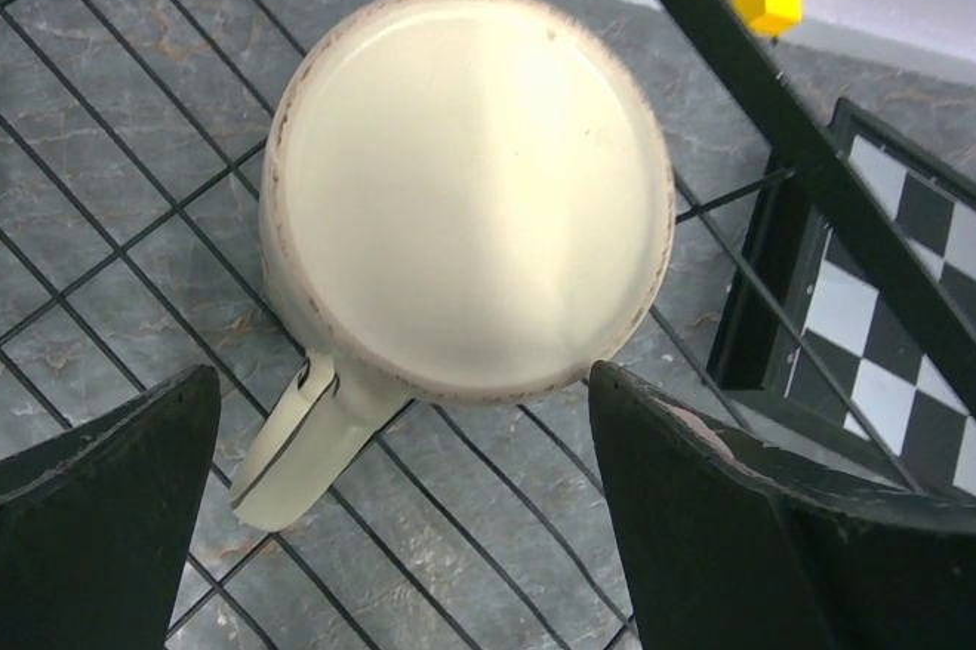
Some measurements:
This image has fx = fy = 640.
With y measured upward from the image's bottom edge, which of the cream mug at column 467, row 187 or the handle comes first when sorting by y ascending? The handle.
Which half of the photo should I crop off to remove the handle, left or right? Left.
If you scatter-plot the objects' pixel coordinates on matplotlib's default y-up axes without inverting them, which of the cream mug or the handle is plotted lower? The cream mug.
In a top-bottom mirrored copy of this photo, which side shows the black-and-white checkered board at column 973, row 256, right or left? Right.
